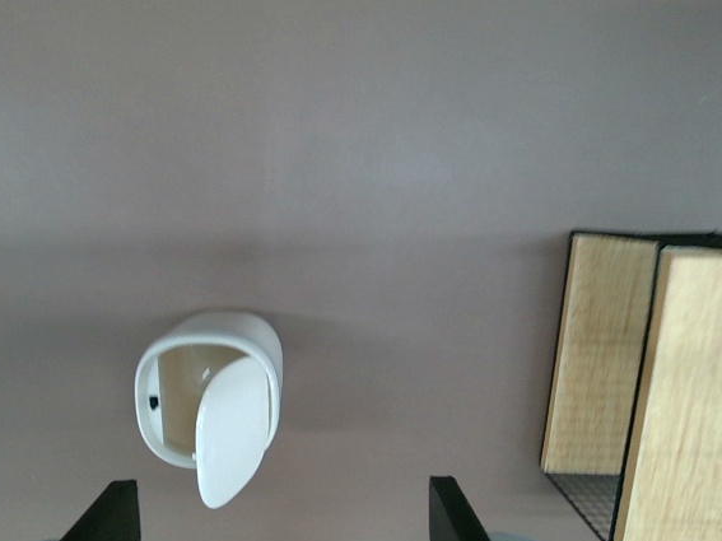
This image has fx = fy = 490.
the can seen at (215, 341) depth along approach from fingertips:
11.2 inches
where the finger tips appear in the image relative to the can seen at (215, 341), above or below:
below
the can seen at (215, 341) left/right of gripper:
left
